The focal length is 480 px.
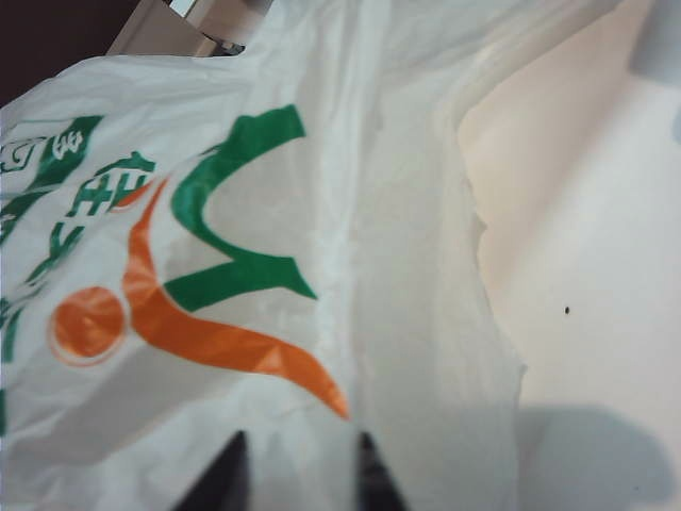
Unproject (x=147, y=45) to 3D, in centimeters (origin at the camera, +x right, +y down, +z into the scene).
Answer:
(-17.1, -17.9, 41.0)

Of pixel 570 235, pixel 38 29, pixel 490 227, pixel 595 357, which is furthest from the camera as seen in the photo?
pixel 38 29

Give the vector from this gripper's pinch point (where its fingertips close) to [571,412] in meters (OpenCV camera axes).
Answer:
(0.092, 0.020, 0.086)

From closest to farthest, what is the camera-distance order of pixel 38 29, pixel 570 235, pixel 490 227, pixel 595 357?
pixel 595 357 → pixel 570 235 → pixel 490 227 → pixel 38 29

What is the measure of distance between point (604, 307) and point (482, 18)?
0.174 m

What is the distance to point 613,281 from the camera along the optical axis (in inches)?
7.41

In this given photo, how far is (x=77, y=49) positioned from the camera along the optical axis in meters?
0.404

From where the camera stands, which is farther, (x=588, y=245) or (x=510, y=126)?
(x=510, y=126)

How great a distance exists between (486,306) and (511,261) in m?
0.023

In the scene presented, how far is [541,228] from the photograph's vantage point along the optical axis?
0.694 ft

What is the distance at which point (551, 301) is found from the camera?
199 millimetres

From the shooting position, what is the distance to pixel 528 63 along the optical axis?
0.244 metres

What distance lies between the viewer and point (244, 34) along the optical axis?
410 millimetres

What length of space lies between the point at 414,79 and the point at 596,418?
191 millimetres

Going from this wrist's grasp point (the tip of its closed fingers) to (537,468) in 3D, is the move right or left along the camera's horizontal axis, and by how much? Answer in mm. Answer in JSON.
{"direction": "right", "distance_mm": 79}

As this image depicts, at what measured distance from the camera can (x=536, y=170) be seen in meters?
0.221

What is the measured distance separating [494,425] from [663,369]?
62 millimetres

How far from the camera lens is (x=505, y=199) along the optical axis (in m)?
0.225

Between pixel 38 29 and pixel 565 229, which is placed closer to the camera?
pixel 565 229

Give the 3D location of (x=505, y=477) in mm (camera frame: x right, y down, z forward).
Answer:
(58, 82, 181)

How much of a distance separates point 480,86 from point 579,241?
10.2 cm

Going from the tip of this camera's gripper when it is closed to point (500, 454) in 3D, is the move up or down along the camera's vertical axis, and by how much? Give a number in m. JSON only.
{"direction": "down", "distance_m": 0.037}

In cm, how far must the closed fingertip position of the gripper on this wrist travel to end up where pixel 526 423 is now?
12.3

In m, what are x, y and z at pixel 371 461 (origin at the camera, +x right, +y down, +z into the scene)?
(0.004, 0.037, 0.087)

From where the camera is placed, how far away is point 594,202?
203 mm

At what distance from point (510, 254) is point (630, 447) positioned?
0.086m

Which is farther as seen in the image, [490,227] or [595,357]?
[490,227]
